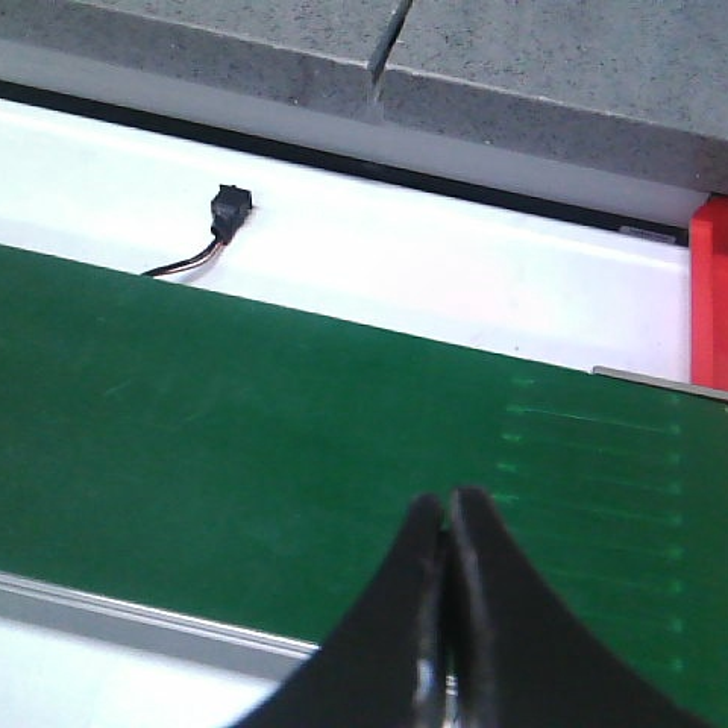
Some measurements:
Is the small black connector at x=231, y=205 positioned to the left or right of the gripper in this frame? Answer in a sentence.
With respect to the fingers, the small black connector at x=231, y=205 is located on the left.
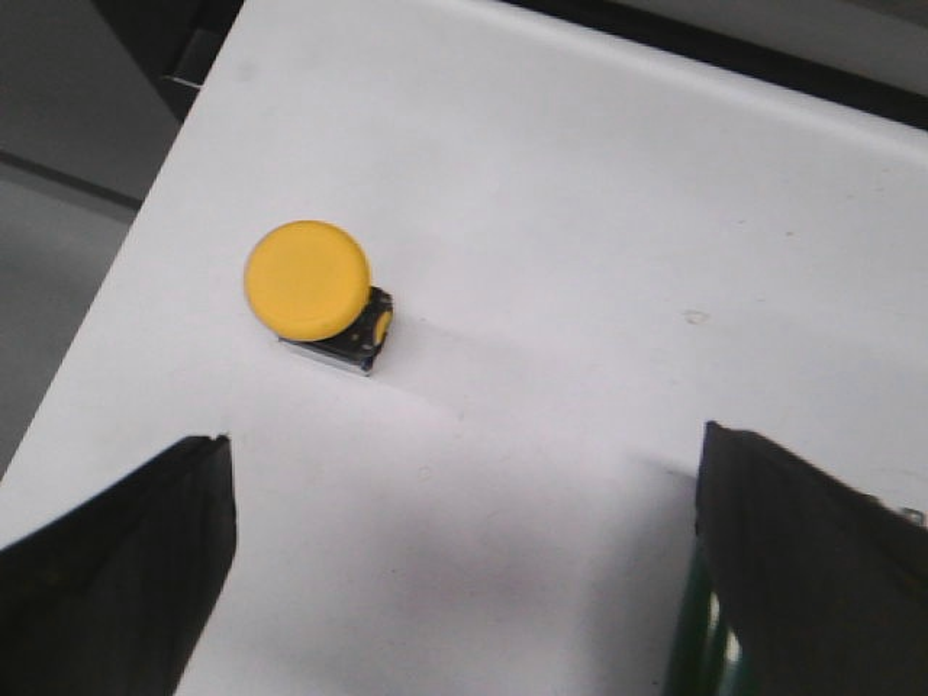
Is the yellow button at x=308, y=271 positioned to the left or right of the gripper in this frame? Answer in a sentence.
With respect to the fingers, the yellow button at x=308, y=271 is located on the left.
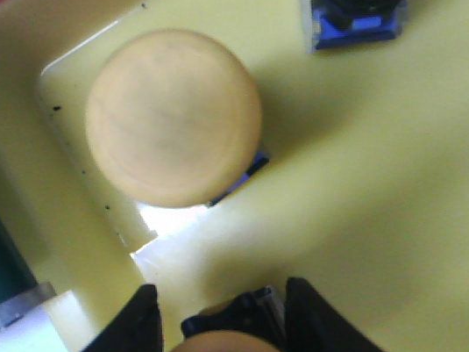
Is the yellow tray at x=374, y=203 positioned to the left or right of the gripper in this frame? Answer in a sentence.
With respect to the fingers, the yellow tray at x=374, y=203 is located on the right.
